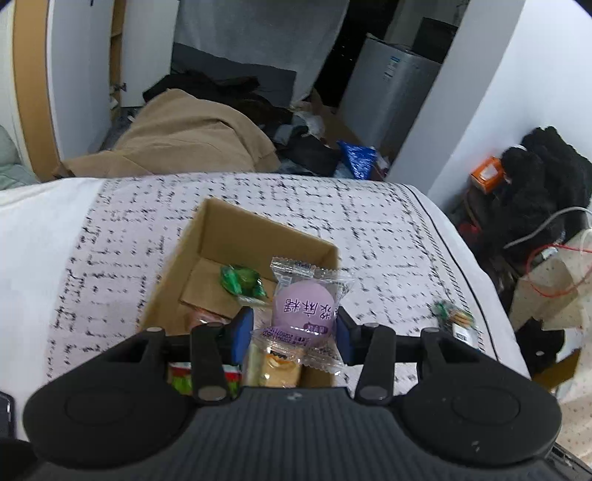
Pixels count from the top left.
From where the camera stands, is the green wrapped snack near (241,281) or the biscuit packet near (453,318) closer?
green wrapped snack

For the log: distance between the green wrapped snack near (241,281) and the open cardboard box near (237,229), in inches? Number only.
2.2

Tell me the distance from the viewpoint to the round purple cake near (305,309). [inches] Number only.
5.3

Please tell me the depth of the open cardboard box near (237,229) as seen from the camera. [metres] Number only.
0.292

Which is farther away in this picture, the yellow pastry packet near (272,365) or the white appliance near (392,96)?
white appliance

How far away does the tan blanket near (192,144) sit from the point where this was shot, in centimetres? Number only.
55.8

